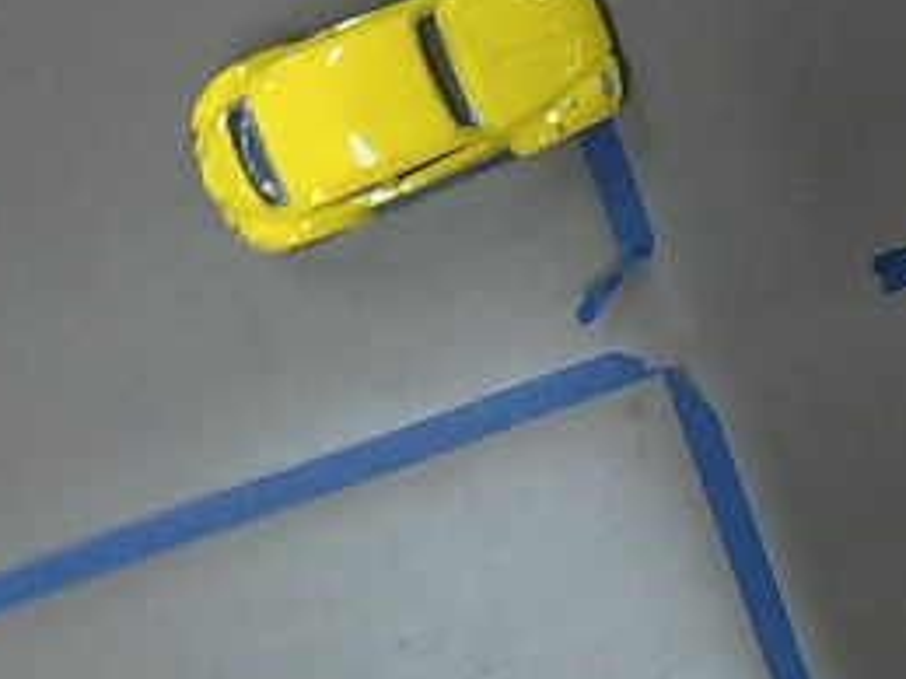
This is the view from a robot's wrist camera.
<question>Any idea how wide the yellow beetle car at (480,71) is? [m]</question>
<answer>around 0.042 m</answer>
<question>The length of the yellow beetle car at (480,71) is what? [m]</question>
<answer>around 0.106 m</answer>
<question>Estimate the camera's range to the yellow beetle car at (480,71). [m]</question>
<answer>around 0.389 m</answer>
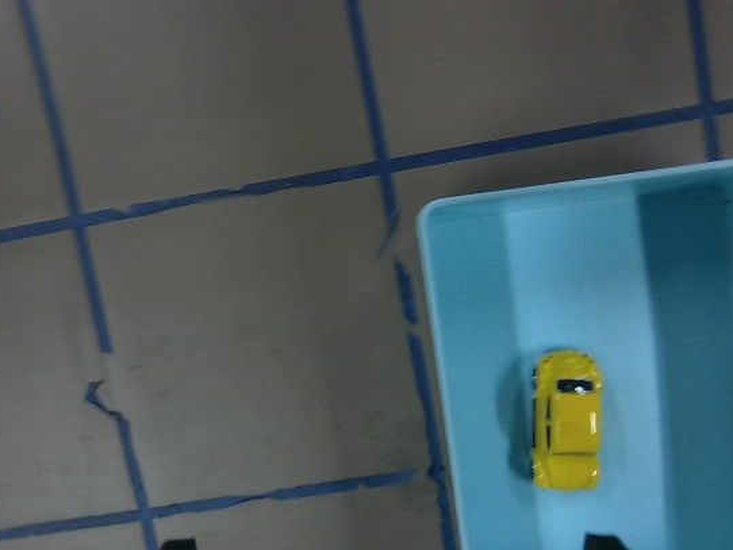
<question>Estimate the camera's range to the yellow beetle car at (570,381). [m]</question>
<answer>around 0.443 m</answer>
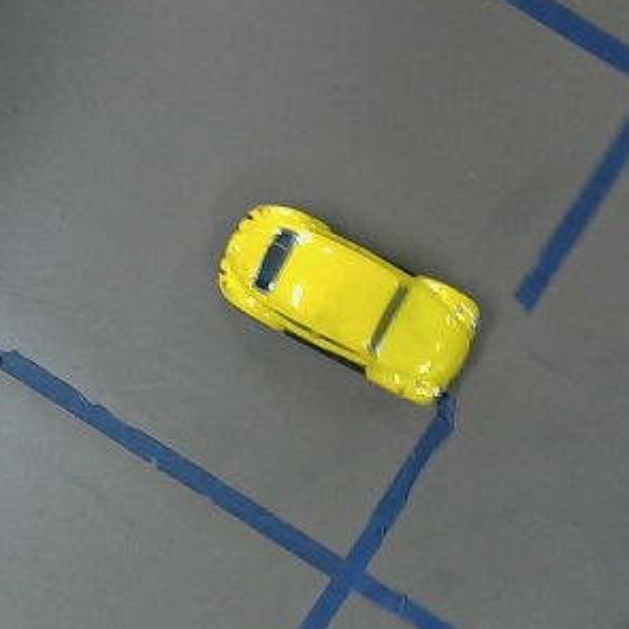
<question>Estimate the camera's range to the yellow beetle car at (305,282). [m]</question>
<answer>around 0.385 m</answer>
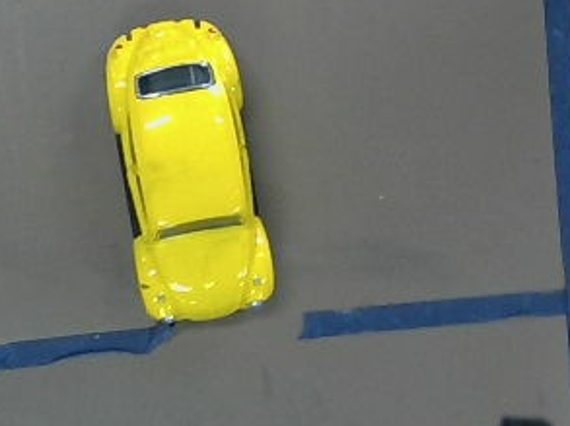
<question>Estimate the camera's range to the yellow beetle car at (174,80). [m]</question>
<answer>around 0.304 m</answer>
